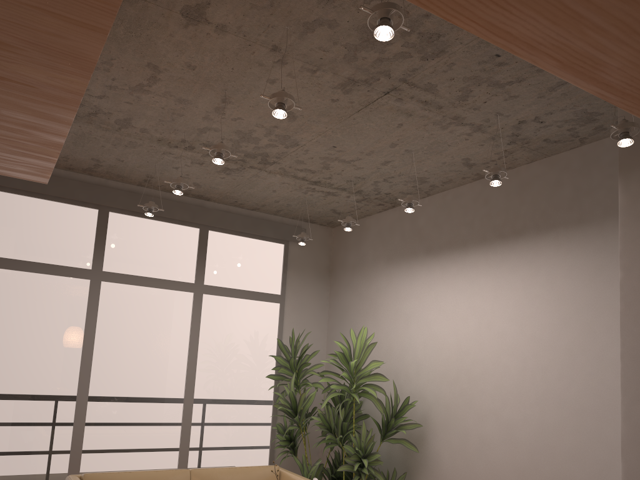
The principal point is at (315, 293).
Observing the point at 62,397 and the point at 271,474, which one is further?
the point at 62,397

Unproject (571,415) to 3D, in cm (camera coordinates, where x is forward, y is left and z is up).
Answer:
(377, -175, -84)

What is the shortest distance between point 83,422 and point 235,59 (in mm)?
3647

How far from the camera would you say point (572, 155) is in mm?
4014

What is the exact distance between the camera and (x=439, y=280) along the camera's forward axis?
5041mm

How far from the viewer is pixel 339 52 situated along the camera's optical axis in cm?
297

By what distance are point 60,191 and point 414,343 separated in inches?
142

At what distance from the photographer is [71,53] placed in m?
1.68

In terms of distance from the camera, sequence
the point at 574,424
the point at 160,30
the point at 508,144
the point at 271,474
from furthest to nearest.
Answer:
1. the point at 271,474
2. the point at 508,144
3. the point at 574,424
4. the point at 160,30

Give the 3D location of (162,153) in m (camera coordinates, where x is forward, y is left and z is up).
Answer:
(4.62, 1.29, 1.17)

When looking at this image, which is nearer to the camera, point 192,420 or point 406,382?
point 406,382

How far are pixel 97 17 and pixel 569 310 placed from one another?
11.4ft

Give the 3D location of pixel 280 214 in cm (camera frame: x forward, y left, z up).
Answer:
(627, 40, 90)

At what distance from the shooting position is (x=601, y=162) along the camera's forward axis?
12.5 feet

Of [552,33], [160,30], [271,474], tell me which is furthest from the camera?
[271,474]

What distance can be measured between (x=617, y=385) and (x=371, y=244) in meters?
3.04

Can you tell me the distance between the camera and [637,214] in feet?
9.28

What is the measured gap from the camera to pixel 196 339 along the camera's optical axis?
5.74m

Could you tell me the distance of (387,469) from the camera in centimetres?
535

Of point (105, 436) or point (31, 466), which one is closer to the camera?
point (31, 466)

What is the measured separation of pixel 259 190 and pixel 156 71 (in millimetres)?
2212

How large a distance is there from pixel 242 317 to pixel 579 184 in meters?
3.56

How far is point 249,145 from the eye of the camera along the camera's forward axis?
14.2ft
